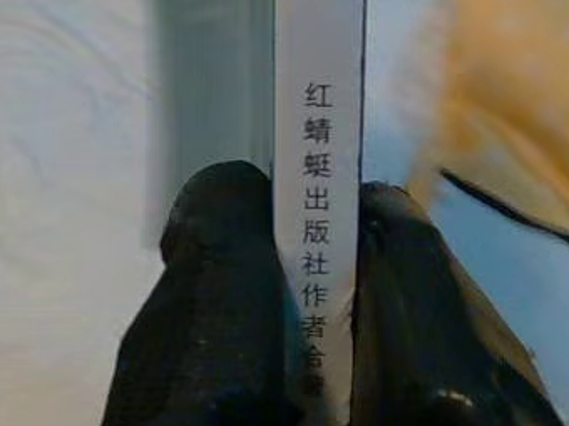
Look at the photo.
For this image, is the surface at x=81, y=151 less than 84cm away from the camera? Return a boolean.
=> true
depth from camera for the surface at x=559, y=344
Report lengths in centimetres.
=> approximately 30.4cm
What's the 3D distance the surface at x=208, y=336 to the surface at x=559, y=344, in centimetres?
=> approximately 27.3cm
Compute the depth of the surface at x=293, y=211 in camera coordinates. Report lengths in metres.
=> approximately 0.076m
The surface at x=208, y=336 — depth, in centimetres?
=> approximately 6.4cm
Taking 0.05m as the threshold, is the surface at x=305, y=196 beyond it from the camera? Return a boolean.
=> true
